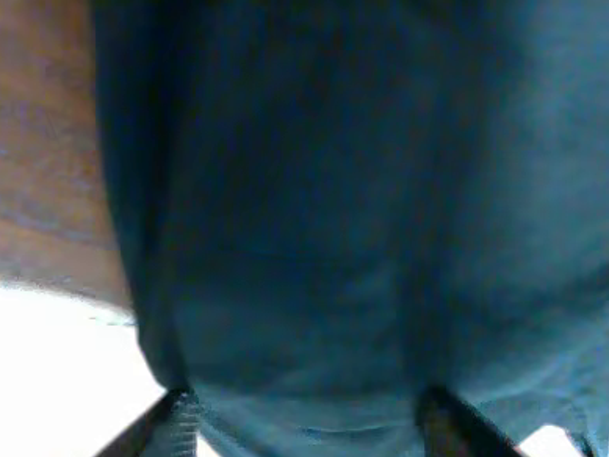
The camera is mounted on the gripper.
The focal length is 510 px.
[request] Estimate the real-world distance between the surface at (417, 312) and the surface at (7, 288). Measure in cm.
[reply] It comes to 8.6 centimetres.
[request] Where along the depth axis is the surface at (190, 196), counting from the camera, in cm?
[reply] The camera is 9.0 centimetres from the surface at (190, 196).
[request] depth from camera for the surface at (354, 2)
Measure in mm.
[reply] Somewhere near 86 millimetres.
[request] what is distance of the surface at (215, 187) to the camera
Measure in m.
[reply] Estimated at 0.091 metres.
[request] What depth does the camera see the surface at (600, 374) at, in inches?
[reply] Around 6.6 inches.
